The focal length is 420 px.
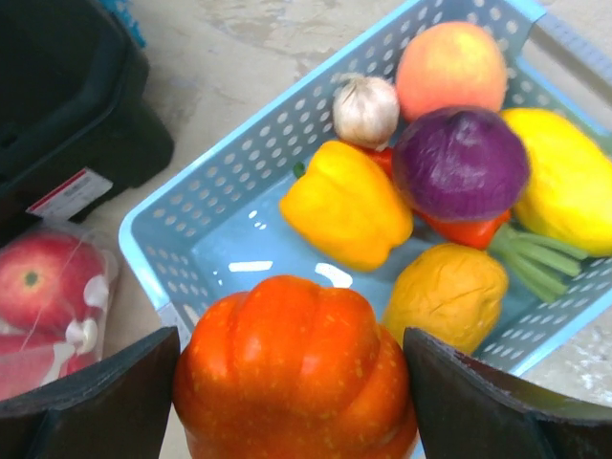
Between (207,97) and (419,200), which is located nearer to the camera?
(419,200)

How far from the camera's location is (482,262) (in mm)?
246

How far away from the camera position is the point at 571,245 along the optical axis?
0.833 feet

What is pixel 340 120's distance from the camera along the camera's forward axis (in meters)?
0.273

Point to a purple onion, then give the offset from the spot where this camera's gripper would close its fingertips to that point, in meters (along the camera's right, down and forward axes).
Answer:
[460,163], offset (0.087, -0.073, 0.077)

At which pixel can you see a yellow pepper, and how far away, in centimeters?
(345, 206), 25.8 centimeters

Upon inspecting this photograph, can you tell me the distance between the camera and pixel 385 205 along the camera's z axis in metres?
0.262

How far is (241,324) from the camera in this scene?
0.111 m

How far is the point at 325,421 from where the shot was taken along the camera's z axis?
0.342 feet

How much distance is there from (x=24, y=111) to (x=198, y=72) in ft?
0.597

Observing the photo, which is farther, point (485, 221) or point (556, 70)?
point (556, 70)

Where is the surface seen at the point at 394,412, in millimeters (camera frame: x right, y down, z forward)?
(24, 49, 111)

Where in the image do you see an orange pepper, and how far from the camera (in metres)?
(297, 363), 0.104 metres

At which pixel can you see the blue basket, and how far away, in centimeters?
(163,258), 27.8 centimeters

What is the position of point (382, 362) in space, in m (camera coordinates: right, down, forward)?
(0.021, 0.037, 0.116)

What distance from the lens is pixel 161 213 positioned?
0.275 m

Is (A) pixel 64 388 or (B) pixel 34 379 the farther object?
(B) pixel 34 379

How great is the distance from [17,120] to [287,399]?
233mm

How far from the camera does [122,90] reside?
0.850 ft

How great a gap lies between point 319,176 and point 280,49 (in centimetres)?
17.6

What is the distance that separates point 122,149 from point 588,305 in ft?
1.014
